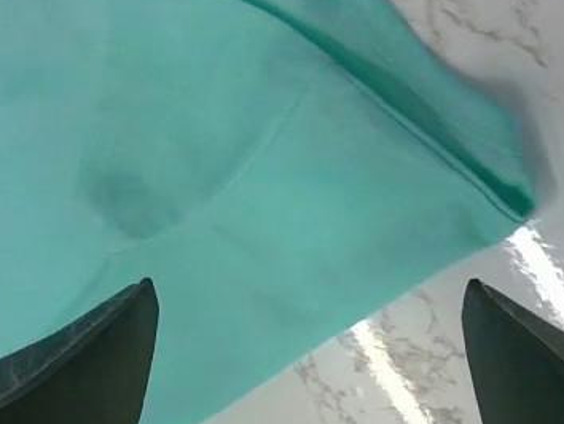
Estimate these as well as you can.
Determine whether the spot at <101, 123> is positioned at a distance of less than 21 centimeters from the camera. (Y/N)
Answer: N.
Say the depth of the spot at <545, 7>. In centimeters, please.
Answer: Close to 20.1 centimeters.
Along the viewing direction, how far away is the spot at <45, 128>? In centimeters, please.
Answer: 39.8 centimeters, roughly.
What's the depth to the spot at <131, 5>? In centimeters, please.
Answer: Its depth is about 32.4 centimeters.
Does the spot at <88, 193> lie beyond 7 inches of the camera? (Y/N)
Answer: Y.
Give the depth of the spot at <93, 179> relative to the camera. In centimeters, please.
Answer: That's 38.0 centimeters.
